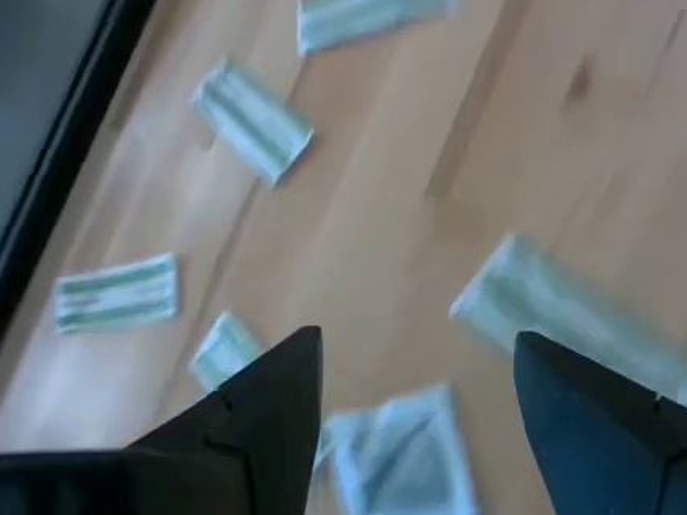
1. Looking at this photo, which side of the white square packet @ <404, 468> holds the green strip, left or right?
Right.
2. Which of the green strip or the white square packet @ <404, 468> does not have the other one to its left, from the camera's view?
The white square packet.
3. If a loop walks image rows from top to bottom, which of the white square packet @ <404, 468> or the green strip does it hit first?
The green strip.
